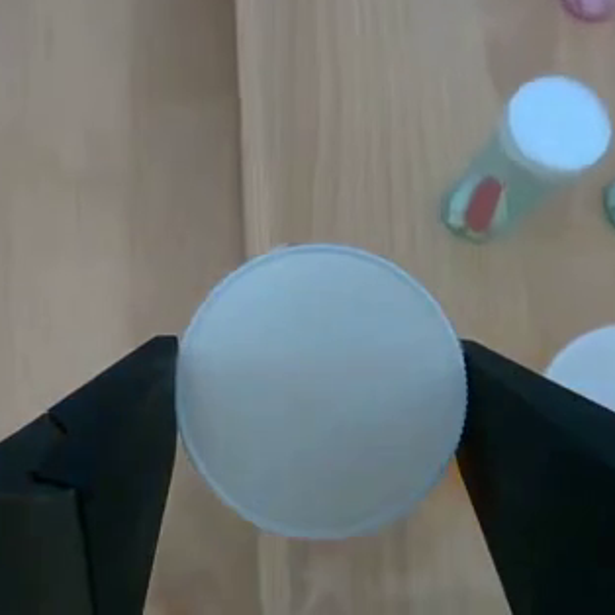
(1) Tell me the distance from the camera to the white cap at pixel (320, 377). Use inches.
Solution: 3.8
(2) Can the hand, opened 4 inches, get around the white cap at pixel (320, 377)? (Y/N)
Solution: Y
